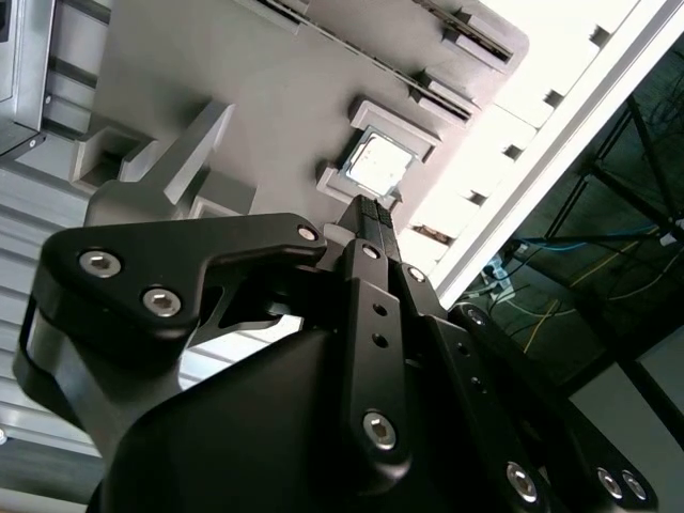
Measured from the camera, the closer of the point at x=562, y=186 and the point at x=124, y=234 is the point at x=124, y=234.
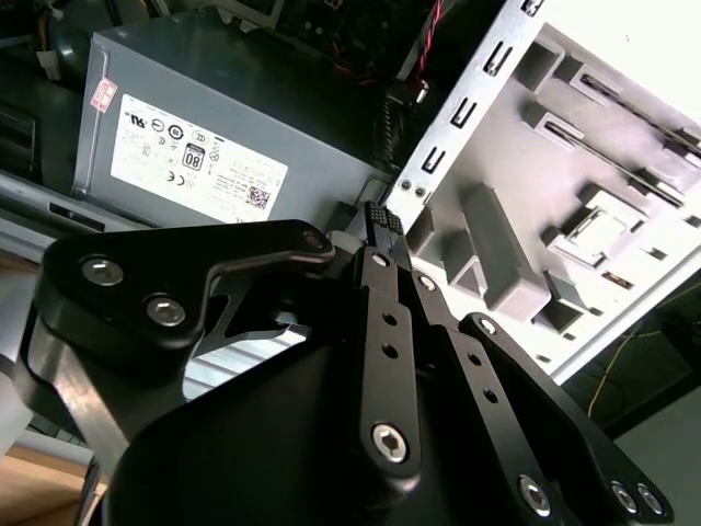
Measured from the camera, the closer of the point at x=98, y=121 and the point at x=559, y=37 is the point at x=98, y=121.
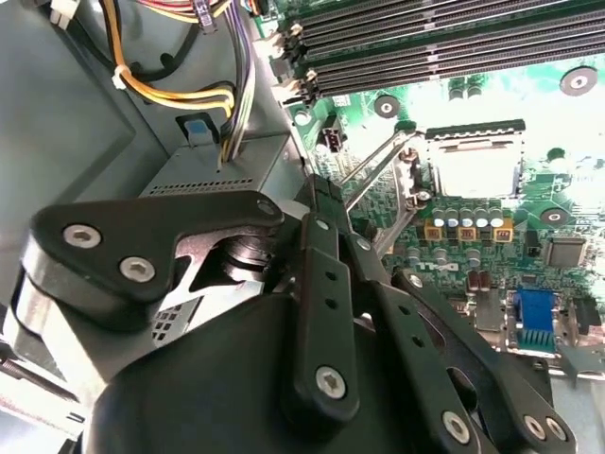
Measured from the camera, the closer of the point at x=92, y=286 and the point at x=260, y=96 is the point at x=92, y=286.
